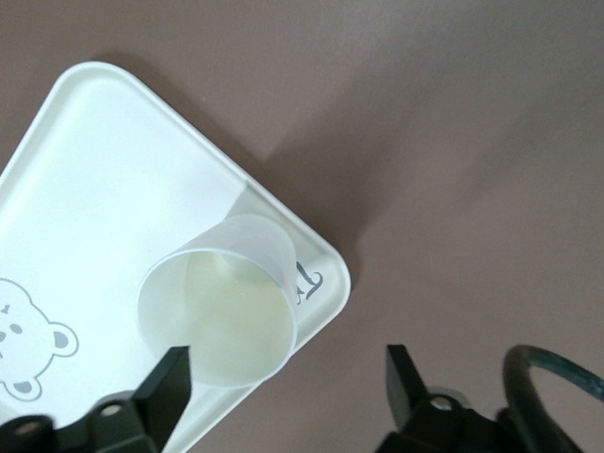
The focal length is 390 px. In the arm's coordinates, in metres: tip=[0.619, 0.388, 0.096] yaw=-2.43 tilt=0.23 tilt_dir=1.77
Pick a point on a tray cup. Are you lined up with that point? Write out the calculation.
Tray cup: pixel (220, 309)
Going straight down, the gripper lands at: (293, 334)
Gap right in the image ≈ -0.049 m
Gap up in the image ≈ -0.013 m, after correcting for the viewing angle (in raw pixels, the point is above the landing spot)
Image right, in the arm's axes = (cos(yaw), sin(yaw)) = (cos(-2.43), sin(-2.43)) = (-0.757, -0.653)
Image up, in the arm's axes = (-sin(yaw), cos(yaw)) = (0.653, -0.757)
Move = gap right × image right + gap up × image up = -0.049 × (-0.757, -0.653) + (-0.013) × (0.653, -0.757) = (0.029, 0.042) m
Target = tip + move = (0.619, 0.388) + (0.029, 0.042) = (0.648, 0.430) m
Length of the move = √(0.029² + 0.042²) = 0.051 m
Lined up (within 0.02 m)? 0.051 ≥ 0.02, so no
